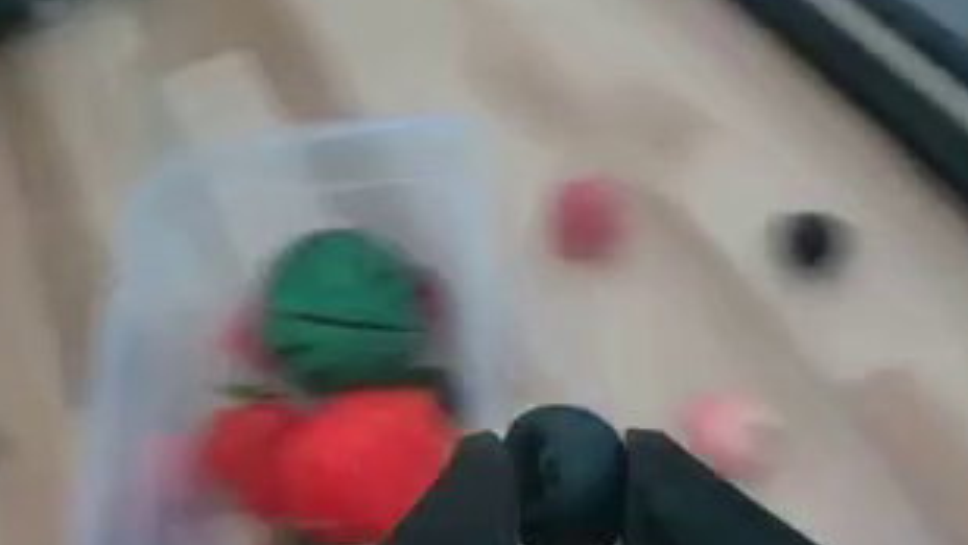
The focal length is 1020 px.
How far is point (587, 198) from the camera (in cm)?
41.1
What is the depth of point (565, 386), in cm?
38.6
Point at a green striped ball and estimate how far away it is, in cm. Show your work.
Pixel: (349, 308)
Endpoints: (260, 317), (428, 302)
Span in pixels = √((428 − 260)² + (317 − 302)²) = 169 px
Actual span ≈ 5.9 cm
Depth = focal length × actual span / span in pixels = 1020 × 5.9 / 169 = 35.6 cm
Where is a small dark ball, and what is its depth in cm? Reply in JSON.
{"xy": [565, 474], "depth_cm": 9.8}
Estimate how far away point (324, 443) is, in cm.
32.5
